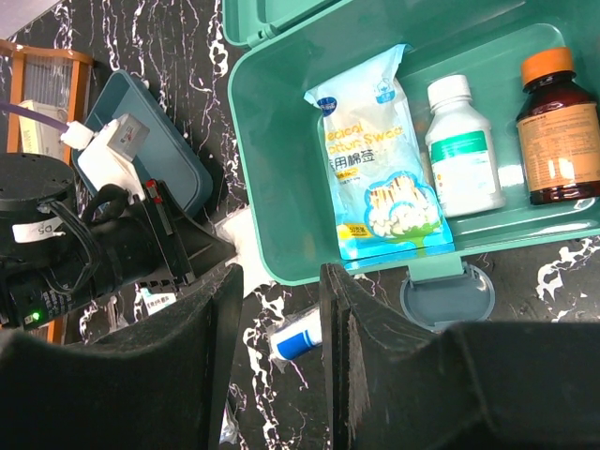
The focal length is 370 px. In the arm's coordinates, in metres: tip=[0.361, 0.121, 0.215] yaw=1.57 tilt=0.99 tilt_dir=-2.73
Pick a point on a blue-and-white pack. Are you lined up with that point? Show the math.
Blue-and-white pack: at (386, 206)
Where the gripper would land if it went straight down: (395, 248)
Error right in the image: about -0.004 m
Error up in the image: about 0.033 m
Image right, in the arm's axes = (cos(yaw), sin(yaw)) = (cos(1.57), sin(1.57)) = (0.001, 1.000)
Image up, in the arm's axes = (-sin(yaw), cos(yaw)) = (-1.000, 0.001)
Move = error right * image right + error up * image up = -0.004 * (0.001, 1.000) + 0.033 * (-1.000, 0.001) = (-0.033, -0.004) m
Target = tip + move = (0.361, 0.121) + (-0.033, -0.004) = (0.328, 0.117) m
Distance to move = sqrt((-0.033)^2 + (-0.004)^2) = 0.033 m
Lined up (within 0.02 m)? 0.033 >= 0.02, so no
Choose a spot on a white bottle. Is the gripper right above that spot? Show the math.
White bottle: at (459, 135)
Where the gripper would land if it went straight down: (395, 248)
Error right in the image: about 0.049 m
Error up in the image: about 0.081 m
Image right, in the arm's axes = (cos(yaw), sin(yaw)) = (cos(1.57), sin(1.57)) = (0.001, 1.000)
Image up, in the arm's axes = (-sin(yaw), cos(yaw)) = (-1.000, 0.001)
Move = error right * image right + error up * image up = 0.049 * (0.001, 1.000) + 0.081 * (-1.000, 0.001) = (-0.081, 0.049) m
Target = tip + move = (0.361, 0.121) + (-0.081, 0.049) = (0.280, 0.170) m
Distance to move = sqrt((-0.081)^2 + 0.049^2) = 0.095 m
Lined up (within 0.02 m)? 0.095 >= 0.02, so no
